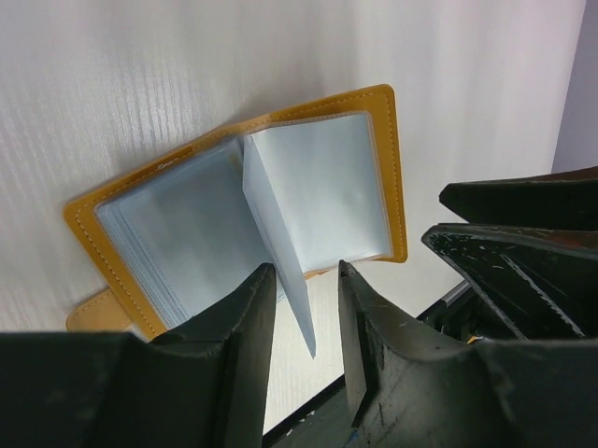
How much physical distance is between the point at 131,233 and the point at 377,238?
0.413 feet

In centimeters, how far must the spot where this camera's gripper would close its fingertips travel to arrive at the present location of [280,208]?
4.8

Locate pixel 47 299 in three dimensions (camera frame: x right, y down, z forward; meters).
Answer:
(-0.100, 0.029, 0.140)

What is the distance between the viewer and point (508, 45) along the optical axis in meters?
0.358

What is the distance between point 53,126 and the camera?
12.9 cm

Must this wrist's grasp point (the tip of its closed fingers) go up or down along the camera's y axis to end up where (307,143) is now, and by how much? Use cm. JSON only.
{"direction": "up", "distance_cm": 5.8}

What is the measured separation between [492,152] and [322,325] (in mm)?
276

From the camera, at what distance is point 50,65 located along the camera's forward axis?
124 mm

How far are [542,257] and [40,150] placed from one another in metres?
0.202

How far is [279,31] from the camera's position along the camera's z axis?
0.594 feet

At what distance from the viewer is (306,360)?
10.31 inches

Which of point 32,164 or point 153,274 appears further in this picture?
point 153,274

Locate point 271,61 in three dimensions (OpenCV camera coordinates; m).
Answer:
(-0.016, -0.082, 0.182)

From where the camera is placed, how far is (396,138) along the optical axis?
18.0 cm

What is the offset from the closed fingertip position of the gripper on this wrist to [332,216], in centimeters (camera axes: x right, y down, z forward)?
(1.4, -2.4, 4.5)

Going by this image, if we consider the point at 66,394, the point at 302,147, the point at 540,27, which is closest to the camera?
the point at 66,394

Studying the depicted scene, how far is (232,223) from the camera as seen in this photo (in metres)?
0.177

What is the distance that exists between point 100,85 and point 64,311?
0.295 ft

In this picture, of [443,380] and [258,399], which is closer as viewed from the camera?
[443,380]

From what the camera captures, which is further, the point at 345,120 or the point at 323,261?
the point at 323,261

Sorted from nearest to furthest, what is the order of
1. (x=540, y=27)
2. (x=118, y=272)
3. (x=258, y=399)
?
(x=258, y=399) < (x=118, y=272) < (x=540, y=27)

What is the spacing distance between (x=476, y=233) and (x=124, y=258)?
0.157m

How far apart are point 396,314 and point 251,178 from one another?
93 mm

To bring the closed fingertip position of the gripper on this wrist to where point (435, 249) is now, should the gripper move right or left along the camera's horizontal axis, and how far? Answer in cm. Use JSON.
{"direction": "right", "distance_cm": 6.6}

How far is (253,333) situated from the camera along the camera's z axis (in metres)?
0.086

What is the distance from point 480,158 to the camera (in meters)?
0.377

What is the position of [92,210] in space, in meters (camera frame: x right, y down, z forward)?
(-0.082, -0.006, 0.141)
